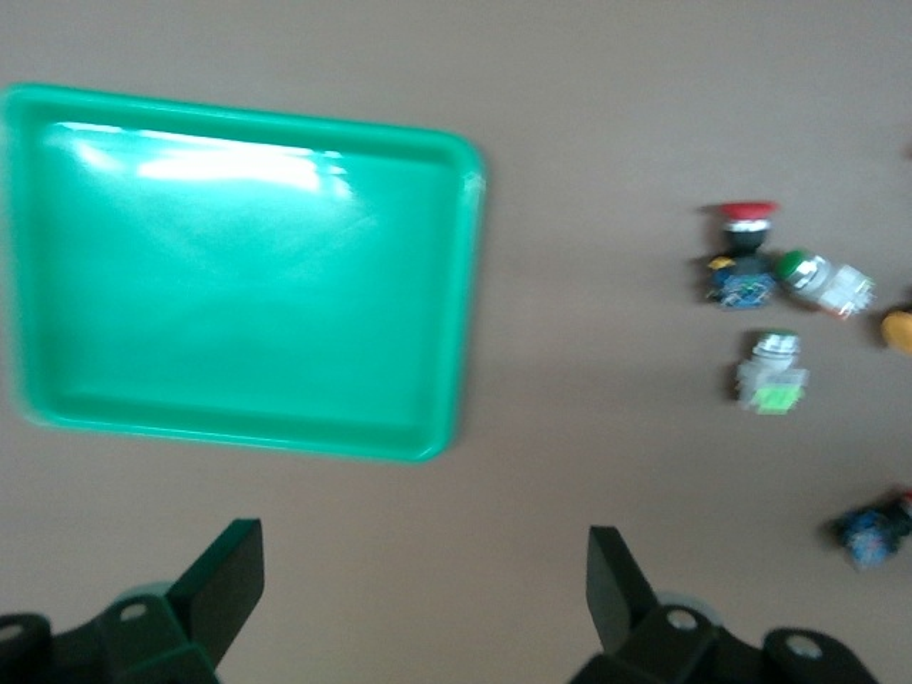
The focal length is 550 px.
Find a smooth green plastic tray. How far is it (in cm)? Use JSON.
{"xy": [238, 277], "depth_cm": 42.7}
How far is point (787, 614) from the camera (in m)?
0.516
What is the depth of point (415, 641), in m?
0.512
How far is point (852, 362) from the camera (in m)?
0.460
